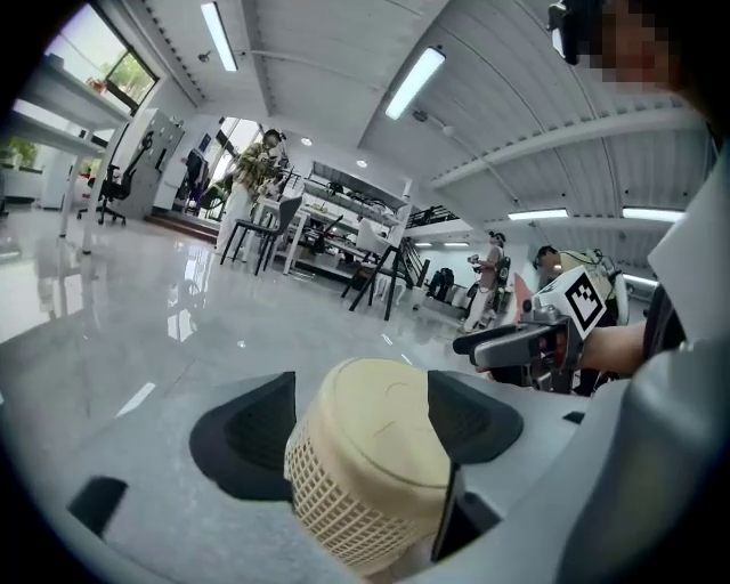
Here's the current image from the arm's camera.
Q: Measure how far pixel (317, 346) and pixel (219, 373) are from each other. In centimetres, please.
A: 39.5
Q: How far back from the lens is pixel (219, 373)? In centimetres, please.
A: 33.8
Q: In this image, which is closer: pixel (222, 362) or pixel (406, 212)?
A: pixel (222, 362)
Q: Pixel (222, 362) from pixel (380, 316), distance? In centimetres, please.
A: 136.3
